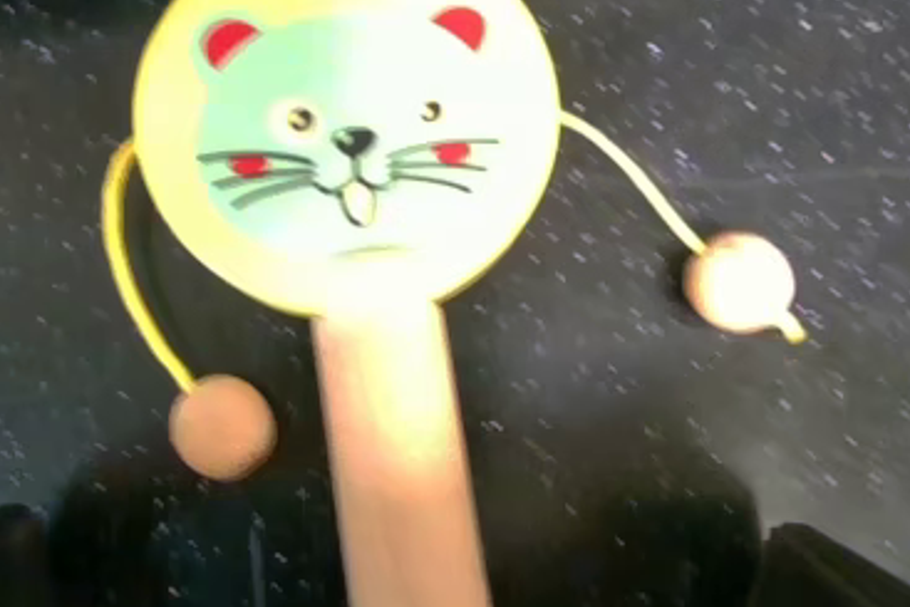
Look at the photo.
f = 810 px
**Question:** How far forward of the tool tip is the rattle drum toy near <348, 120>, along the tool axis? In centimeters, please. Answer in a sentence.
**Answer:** In the pointing direction, the distance still to close between the jaws and the rattle drum toy near <348, 120> is 1.3cm.

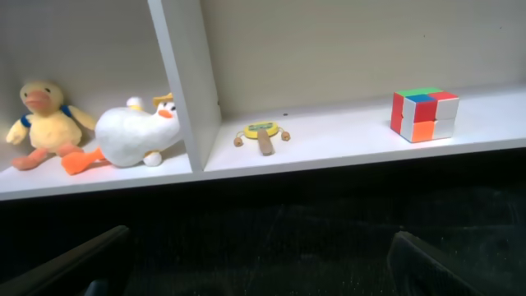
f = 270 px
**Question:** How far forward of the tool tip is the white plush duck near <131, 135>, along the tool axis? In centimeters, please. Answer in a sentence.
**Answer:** In the pointing direction, the distance still to close between the jaws and the white plush duck near <131, 135> is 21.7cm.

